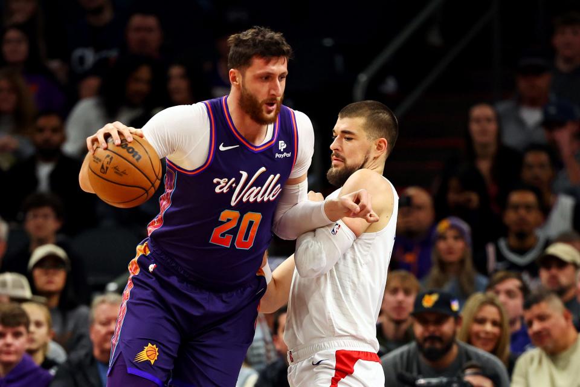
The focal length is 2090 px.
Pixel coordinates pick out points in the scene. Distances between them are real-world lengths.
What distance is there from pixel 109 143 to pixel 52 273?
8.54 m

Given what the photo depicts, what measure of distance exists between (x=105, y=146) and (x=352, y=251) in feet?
5.16

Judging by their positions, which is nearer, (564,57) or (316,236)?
(316,236)

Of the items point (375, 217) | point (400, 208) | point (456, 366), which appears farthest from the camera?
point (400, 208)

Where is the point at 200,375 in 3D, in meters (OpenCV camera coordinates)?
(-0.44, 0.90, 10.35)

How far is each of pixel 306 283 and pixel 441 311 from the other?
4.48 meters

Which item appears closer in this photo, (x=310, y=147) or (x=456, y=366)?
(x=310, y=147)

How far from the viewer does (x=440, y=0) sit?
867 inches

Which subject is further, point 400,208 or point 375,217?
point 400,208

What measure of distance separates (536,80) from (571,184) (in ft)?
4.35

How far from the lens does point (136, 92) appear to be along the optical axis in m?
21.1

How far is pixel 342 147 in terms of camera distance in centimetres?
1062

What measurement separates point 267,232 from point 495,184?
991 centimetres

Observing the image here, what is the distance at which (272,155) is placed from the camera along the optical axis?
10.4 m

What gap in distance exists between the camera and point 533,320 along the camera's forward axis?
1526 cm

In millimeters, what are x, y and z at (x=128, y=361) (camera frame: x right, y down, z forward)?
(-767, 798, 9906)

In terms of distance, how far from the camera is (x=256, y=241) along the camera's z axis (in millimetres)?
10547

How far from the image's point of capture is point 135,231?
20.3 m

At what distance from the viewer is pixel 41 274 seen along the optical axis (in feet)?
58.7

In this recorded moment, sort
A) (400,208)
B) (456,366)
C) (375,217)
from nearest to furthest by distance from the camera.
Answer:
(375,217) → (456,366) → (400,208)

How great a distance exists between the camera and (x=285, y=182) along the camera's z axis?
10758 millimetres

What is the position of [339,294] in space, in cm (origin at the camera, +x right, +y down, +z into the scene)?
(24, 50, 1032)

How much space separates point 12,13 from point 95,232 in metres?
5.46
